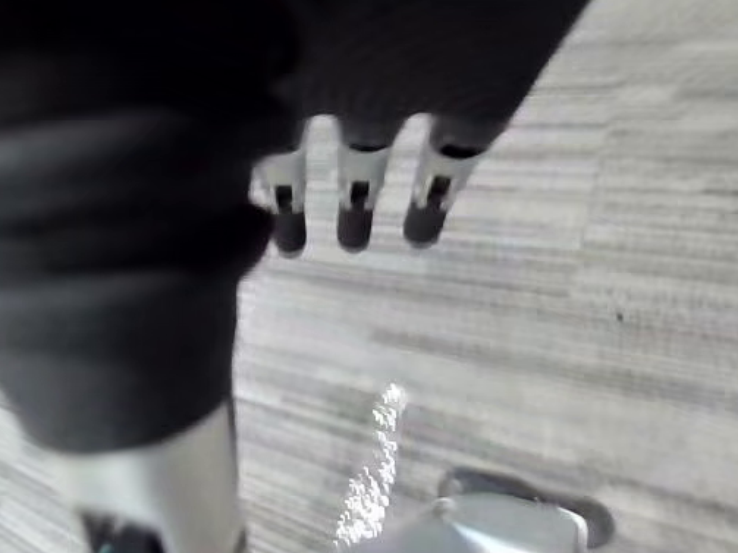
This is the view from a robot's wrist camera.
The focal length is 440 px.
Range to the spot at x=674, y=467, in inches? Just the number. 17.8
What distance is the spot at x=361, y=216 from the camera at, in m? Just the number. 0.181
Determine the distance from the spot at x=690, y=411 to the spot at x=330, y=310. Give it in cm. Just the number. 40.4
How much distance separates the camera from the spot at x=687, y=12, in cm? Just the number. 53.7
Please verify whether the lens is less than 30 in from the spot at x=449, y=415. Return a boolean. True
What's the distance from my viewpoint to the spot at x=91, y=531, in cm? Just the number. 6.4
